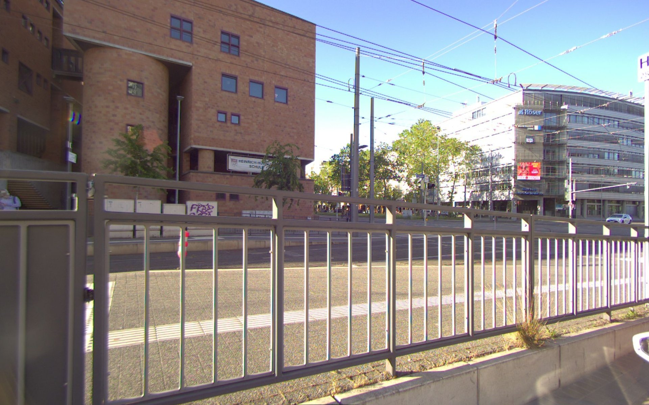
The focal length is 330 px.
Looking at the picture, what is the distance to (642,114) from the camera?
4193mm

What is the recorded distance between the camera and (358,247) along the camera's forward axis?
38.3ft

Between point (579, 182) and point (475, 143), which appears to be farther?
point (475, 143)

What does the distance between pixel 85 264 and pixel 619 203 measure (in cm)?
9379

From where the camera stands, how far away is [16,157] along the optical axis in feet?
78.3

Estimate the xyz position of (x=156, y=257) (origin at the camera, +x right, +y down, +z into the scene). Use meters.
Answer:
(-4.52, 1.34, 8.82)

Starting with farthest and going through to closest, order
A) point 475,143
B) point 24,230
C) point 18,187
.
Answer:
point 475,143
point 18,187
point 24,230

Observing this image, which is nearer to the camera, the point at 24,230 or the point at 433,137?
the point at 24,230

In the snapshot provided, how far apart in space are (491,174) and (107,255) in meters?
75.0

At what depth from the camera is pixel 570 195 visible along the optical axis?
207 ft

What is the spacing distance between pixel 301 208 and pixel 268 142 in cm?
708

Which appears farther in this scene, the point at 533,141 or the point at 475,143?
the point at 475,143

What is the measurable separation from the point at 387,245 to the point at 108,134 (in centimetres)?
2334

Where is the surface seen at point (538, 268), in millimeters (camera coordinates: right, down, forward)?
(4389, 1258, 6892)

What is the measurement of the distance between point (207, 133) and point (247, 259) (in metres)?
22.9

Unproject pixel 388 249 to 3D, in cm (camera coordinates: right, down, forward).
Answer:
(207, 145, 1123)

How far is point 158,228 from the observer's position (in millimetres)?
12876

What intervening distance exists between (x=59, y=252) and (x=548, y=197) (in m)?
80.0

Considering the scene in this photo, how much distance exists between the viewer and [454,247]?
40.0 ft

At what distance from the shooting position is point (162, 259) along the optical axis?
27.4ft

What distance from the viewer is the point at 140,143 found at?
69.4 ft

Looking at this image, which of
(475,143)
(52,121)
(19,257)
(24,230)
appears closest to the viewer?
(19,257)

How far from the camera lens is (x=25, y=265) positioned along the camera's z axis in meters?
7.31
